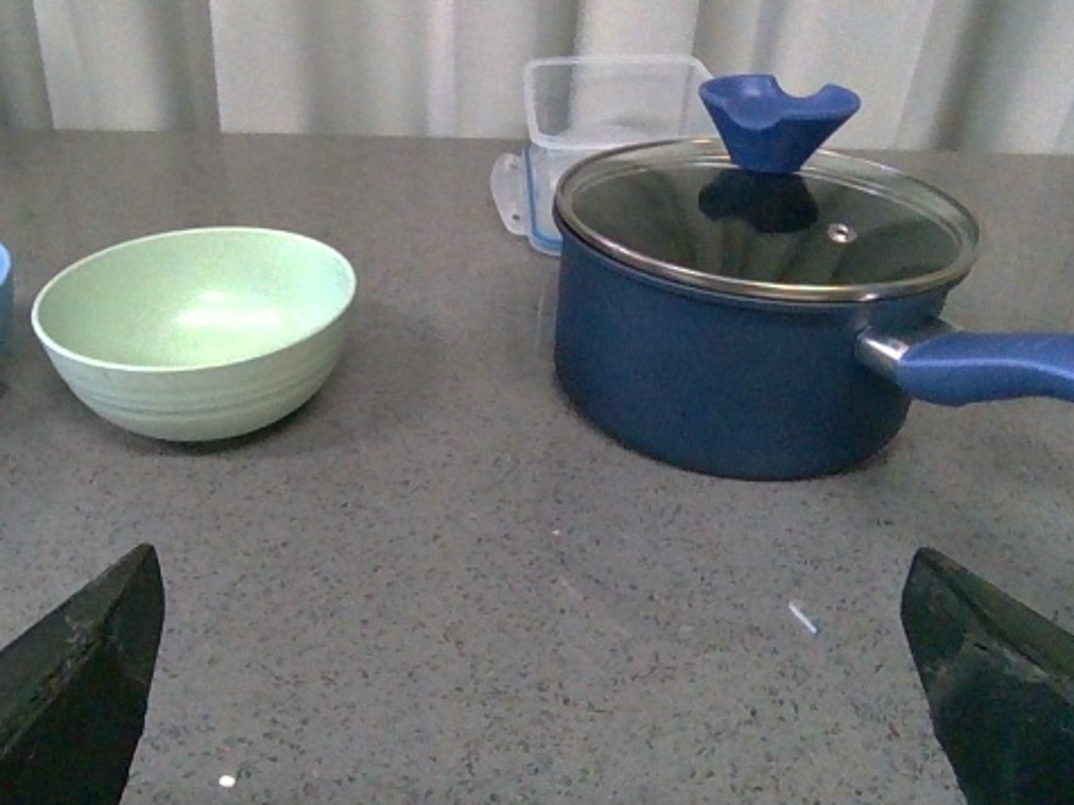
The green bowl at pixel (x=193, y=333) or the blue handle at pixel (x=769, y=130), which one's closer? The blue handle.
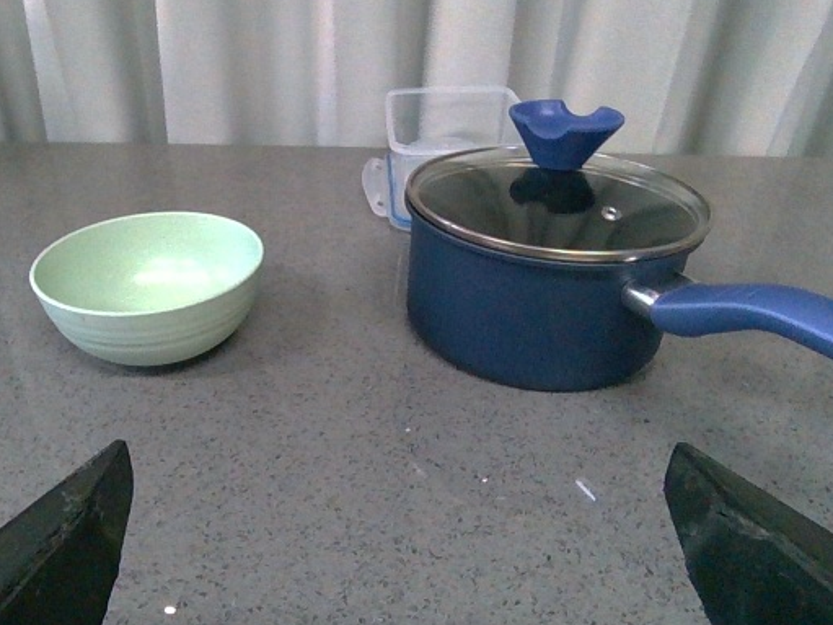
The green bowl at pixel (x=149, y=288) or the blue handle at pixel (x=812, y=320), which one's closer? The blue handle.
